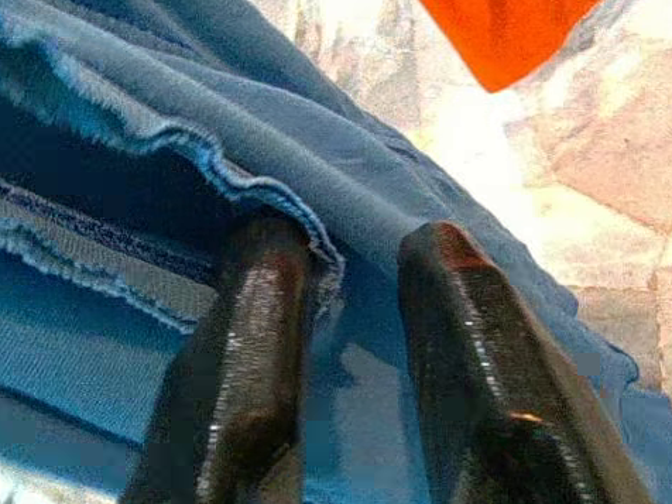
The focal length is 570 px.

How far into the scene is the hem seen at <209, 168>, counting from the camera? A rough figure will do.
Approximately 8 cm.
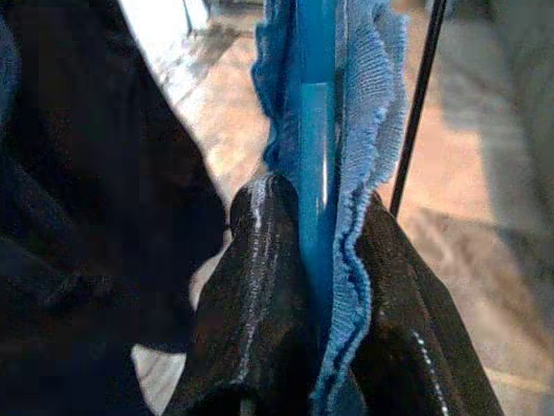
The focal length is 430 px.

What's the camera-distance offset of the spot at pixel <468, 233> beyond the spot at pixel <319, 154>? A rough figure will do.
Approximately 79 cm.
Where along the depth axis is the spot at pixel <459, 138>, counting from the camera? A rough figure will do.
Approximately 98 cm.
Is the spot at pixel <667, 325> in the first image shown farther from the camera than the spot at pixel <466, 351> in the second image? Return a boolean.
True
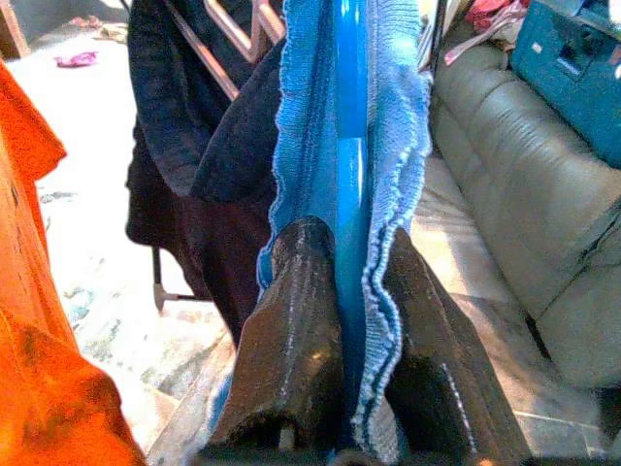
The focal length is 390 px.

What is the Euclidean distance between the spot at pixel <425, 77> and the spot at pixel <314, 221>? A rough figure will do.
Approximately 4 cm.
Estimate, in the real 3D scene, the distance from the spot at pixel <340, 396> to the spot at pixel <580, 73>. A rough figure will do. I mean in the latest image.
Approximately 101 cm.
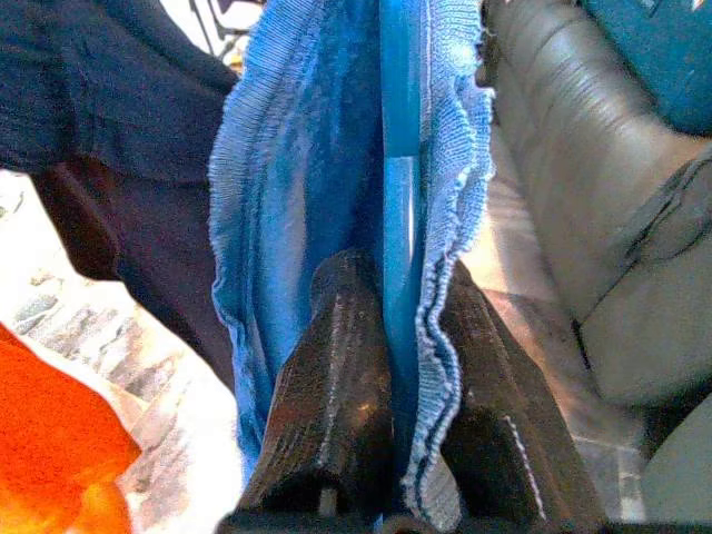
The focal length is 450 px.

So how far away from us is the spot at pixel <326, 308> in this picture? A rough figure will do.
Approximately 7 cm.
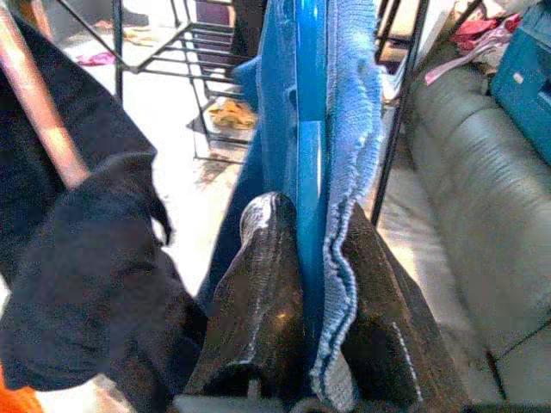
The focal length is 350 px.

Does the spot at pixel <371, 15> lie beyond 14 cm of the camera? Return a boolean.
False
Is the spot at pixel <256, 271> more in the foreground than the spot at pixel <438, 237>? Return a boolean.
True
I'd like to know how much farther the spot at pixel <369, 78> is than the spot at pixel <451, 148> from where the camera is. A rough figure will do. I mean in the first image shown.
Approximately 19 cm.
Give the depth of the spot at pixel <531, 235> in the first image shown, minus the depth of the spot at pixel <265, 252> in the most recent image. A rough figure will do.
72 cm.
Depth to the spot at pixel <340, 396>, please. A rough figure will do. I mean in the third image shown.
Approximately 6 cm.
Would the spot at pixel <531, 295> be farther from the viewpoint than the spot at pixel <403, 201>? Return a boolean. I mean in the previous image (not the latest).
True
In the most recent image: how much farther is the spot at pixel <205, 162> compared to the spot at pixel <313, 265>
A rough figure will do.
Approximately 120 cm.
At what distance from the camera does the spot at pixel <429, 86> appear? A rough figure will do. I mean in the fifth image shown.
Approximately 117 cm.
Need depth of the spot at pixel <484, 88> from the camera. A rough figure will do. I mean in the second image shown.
Approximately 105 cm.
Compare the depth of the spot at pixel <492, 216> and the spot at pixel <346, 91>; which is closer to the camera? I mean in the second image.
The spot at pixel <346, 91>.
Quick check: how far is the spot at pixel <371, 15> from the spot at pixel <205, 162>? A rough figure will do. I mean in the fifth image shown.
Approximately 123 cm.
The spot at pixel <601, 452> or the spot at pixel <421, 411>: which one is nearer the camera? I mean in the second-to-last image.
The spot at pixel <421, 411>.
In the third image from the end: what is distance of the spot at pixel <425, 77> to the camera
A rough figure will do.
Approximately 9 cm.
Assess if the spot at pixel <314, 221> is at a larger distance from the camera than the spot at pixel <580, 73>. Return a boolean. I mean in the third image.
False
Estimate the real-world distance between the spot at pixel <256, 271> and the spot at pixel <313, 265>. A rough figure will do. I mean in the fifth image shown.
Approximately 1 cm.
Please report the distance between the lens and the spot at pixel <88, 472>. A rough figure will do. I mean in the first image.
Approximately 9 cm.
